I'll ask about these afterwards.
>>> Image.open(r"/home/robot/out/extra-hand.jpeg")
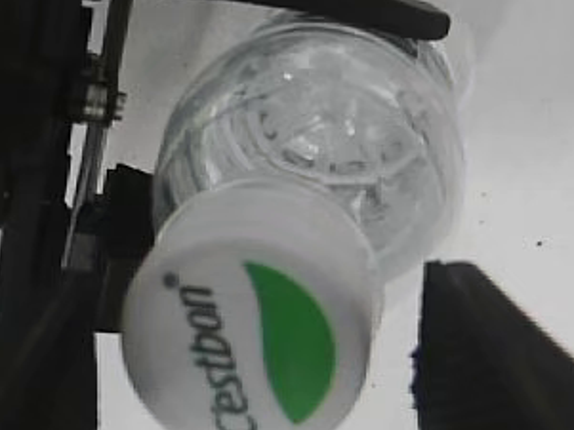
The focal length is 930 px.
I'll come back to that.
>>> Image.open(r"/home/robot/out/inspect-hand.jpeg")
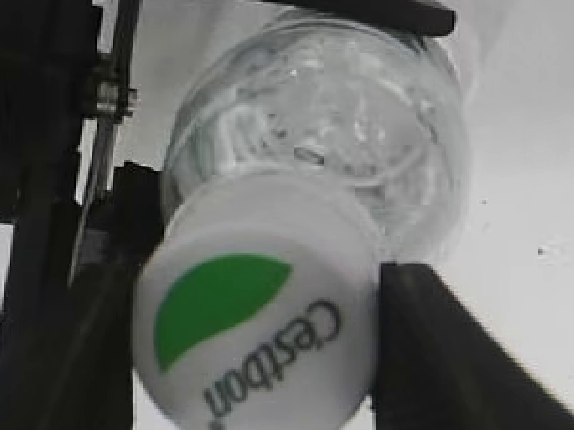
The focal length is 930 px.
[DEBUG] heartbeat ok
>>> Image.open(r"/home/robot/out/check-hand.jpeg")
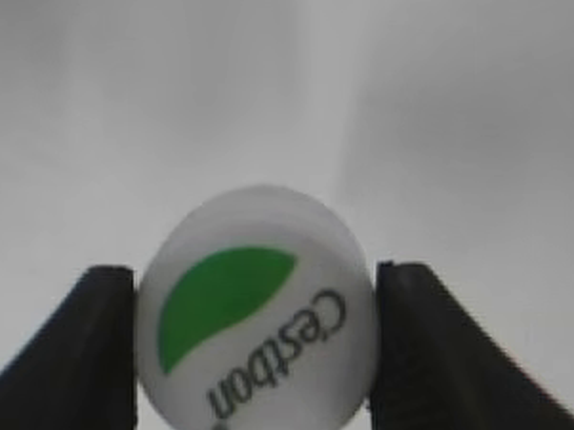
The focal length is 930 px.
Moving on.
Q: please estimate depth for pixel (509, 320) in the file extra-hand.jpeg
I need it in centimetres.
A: That's 10.2 cm.
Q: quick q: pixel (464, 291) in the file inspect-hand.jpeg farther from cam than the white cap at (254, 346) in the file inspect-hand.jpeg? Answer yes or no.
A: yes
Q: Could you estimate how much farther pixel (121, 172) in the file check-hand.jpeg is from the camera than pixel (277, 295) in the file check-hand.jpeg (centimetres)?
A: Estimated 4.9 cm.
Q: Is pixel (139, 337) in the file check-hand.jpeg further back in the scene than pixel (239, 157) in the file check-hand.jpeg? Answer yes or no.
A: no
